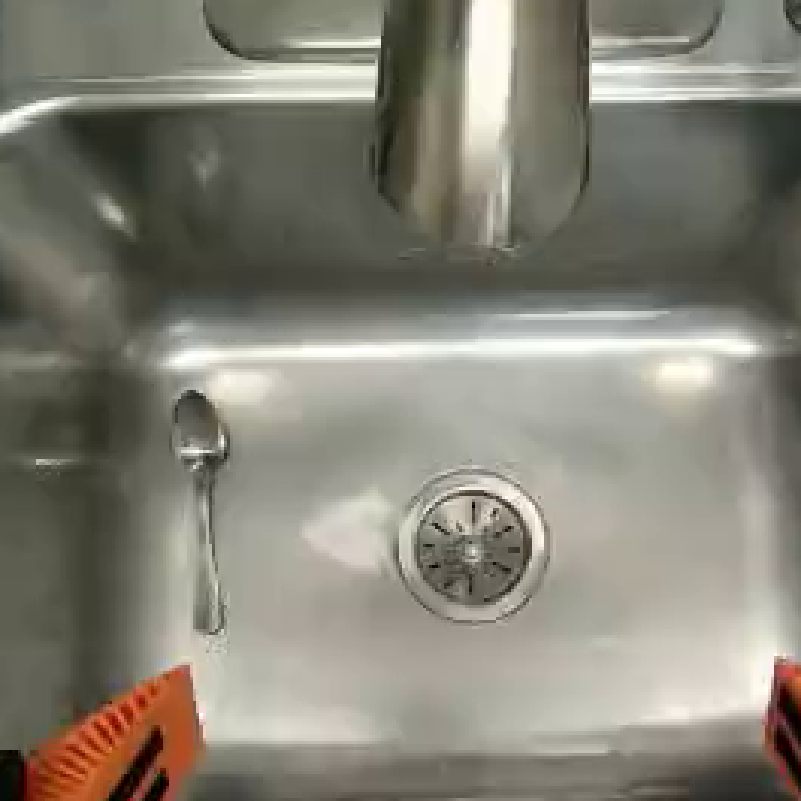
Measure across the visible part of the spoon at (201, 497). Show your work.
Actual size ≈ 17.6 cm
Edge pixels: (201, 391), (201, 633)
Size in the image = 633 - 391 = 242 px
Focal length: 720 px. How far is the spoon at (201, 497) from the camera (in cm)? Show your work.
Depth = focal length × actual size / size in the image = 720 × 17.6 / 242 = 52.4 cm
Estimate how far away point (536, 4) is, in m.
0.148
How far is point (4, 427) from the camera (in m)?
0.392
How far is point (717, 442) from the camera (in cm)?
55.6
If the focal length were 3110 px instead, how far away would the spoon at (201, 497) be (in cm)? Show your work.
Depth = focal length × actual size / size in the image = 3110 × 17.6 / 242 = 226.2 cm
